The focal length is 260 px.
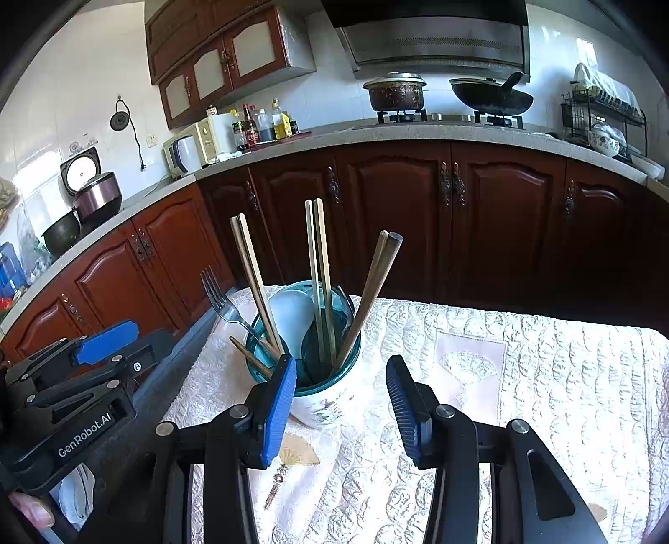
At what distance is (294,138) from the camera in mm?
983

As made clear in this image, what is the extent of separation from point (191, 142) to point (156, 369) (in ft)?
4.096

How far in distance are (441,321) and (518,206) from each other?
63.6 centimetres

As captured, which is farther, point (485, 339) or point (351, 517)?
point (485, 339)

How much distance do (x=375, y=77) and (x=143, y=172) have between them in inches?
59.83

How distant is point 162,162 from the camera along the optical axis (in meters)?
1.303

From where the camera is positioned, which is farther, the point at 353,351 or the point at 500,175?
the point at 500,175

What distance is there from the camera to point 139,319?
950mm

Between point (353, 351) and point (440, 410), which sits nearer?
point (440, 410)

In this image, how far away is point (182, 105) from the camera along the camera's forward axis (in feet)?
3.620

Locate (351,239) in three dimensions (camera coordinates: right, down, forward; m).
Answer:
(0.059, -0.230, 1.005)

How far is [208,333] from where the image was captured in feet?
4.230

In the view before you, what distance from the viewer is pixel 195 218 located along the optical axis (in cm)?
116.0

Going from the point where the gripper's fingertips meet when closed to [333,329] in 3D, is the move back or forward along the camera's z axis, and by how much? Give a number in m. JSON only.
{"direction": "forward", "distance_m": 0.140}

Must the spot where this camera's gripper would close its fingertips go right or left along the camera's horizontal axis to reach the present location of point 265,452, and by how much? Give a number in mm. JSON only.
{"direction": "left", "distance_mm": 21}

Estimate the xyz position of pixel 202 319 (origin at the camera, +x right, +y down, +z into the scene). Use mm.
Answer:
(-759, 123, 1322)

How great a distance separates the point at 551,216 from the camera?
1.966ft

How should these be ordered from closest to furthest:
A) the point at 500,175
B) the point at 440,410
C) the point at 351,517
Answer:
the point at 440,410
the point at 351,517
the point at 500,175

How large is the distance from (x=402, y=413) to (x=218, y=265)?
147.3 centimetres

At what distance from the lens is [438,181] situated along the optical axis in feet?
2.375

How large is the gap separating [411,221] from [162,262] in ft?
3.673

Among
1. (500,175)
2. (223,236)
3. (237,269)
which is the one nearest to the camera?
(500,175)

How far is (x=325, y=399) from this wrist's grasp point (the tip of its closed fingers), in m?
0.114

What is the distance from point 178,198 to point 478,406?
138.5 cm

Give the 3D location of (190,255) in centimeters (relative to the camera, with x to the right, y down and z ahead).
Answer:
(-76.3, -21.9, 117.5)

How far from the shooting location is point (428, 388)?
0.317ft

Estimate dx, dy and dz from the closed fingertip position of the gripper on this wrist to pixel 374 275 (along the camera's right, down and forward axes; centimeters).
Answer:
(2.2, -5.0, 2.9)
